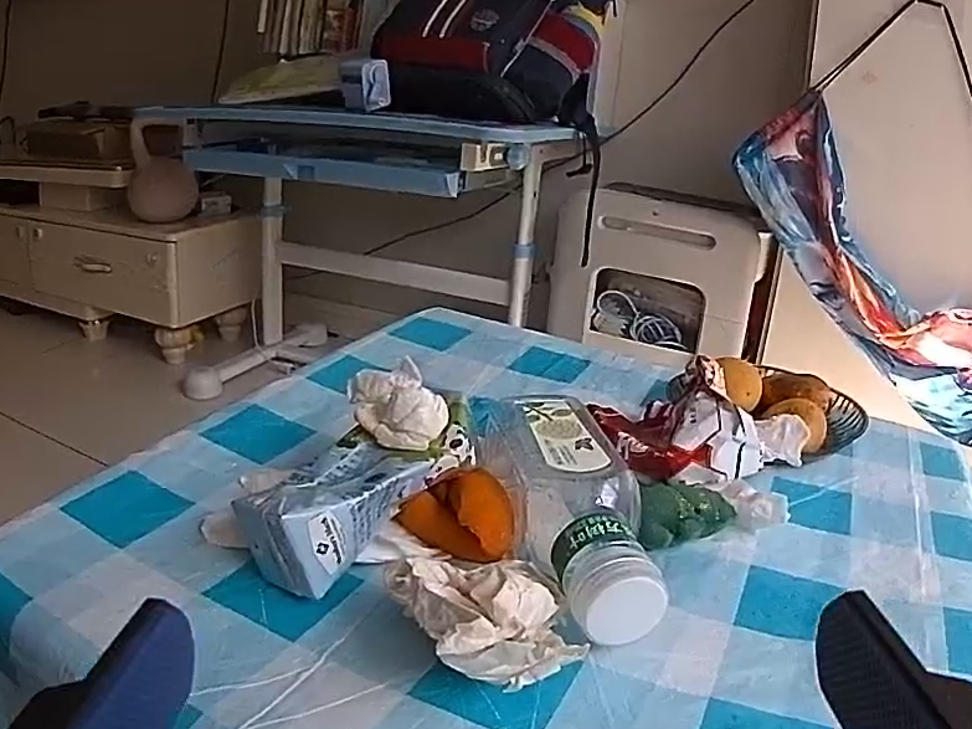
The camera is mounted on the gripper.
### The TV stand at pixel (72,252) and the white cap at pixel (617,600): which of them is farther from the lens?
the TV stand

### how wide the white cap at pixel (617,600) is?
3.9 centimetres

